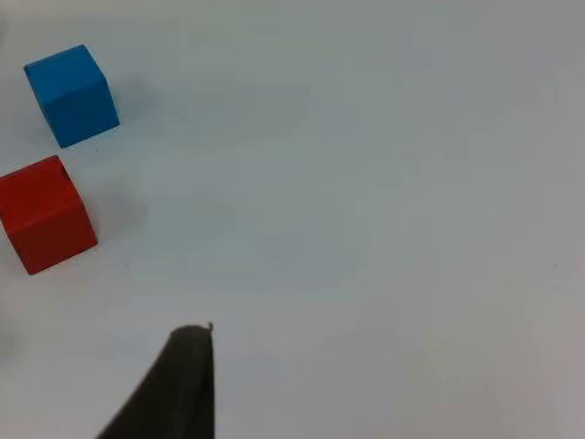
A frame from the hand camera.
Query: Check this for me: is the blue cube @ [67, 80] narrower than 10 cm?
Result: Yep
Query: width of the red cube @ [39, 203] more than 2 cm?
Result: Yep
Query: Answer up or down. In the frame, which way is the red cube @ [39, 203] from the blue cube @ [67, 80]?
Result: down
